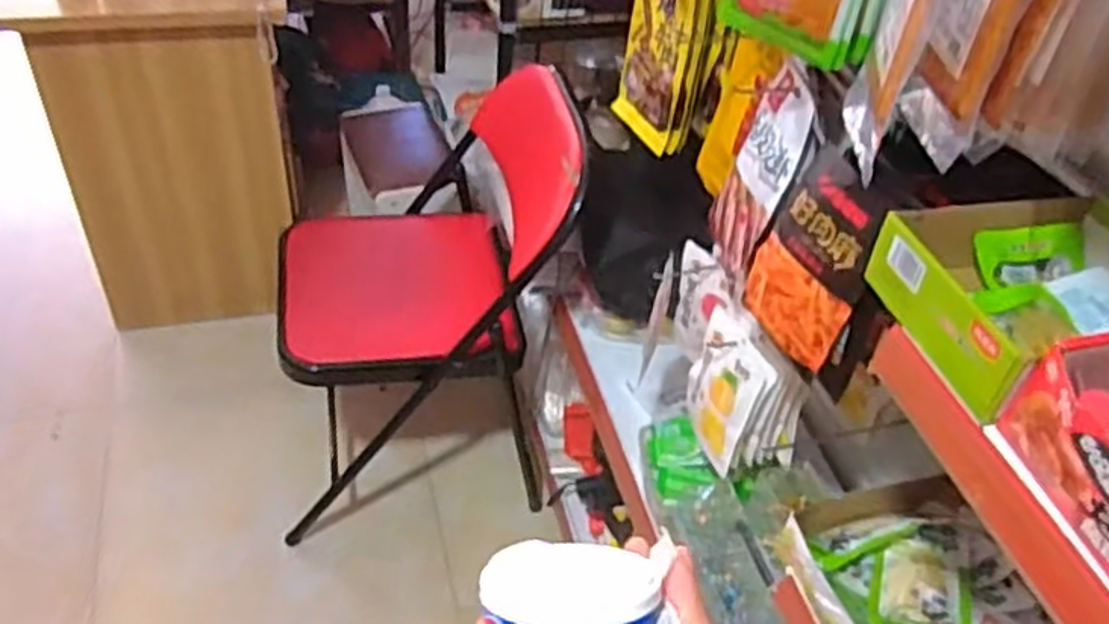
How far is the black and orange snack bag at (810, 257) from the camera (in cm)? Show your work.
Edges: (858, 175), (770, 339)
Real span: about 17.3 cm
Span in pixels = sqrt((858 - 770)^2 + (339 - 175)^2) = 186 px
Focal length: about 910 px
Depth = focal length * real span / span in pixels = 910 * 17.3 / 186 = 84.6 cm
